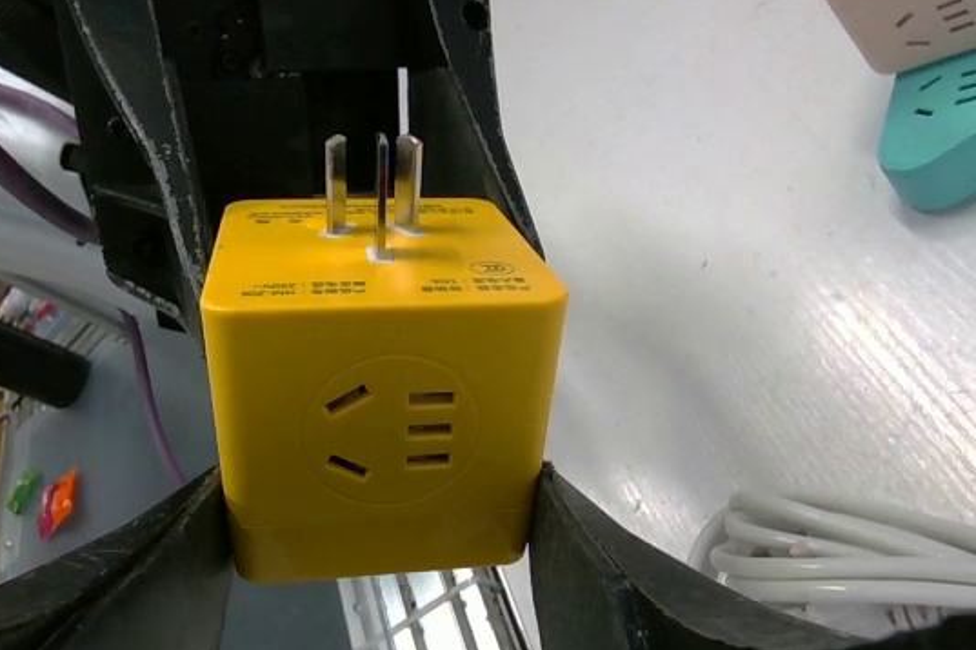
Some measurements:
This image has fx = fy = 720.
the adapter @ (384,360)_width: 57 millimeters
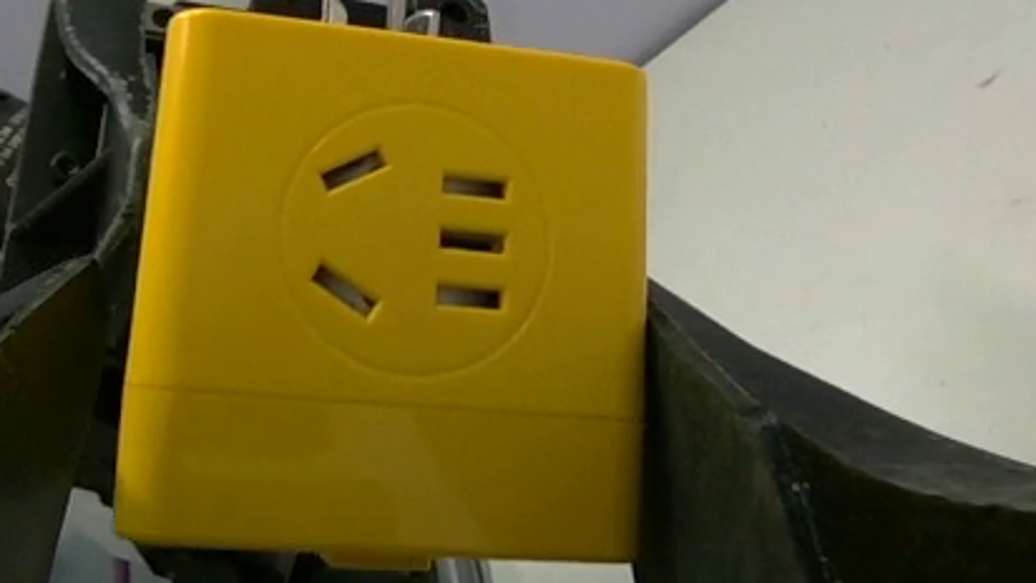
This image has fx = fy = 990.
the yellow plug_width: 59 millimeters
